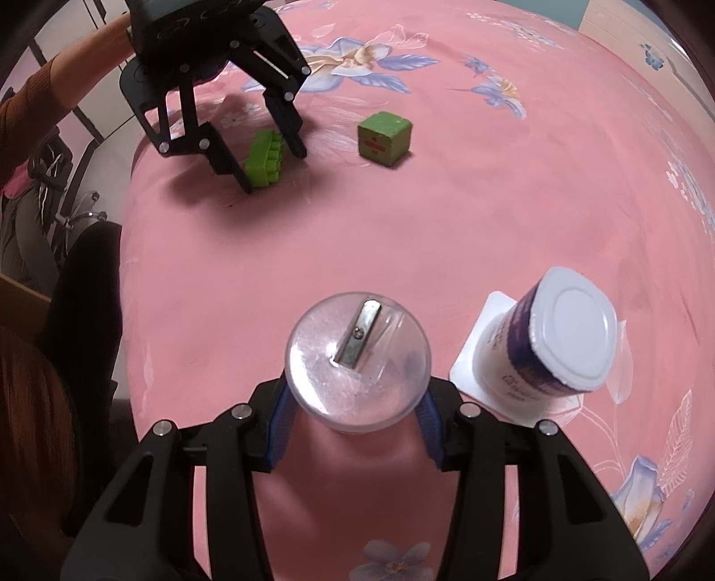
Report the depth value at point column 381, row 512. 99 mm.
Report the depth value at point column 276, row 192. 172 mm.
Report the depth value at point column 357, row 358. 82 mm.
